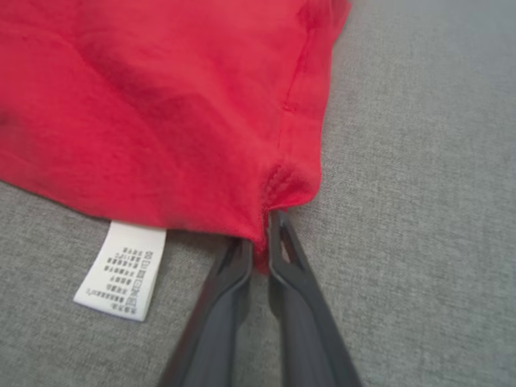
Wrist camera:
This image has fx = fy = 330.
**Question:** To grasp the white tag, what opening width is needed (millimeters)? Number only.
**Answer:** 23

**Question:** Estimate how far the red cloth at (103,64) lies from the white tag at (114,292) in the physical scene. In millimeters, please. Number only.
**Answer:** 94

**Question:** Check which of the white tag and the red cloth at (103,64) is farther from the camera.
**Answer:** red cloth

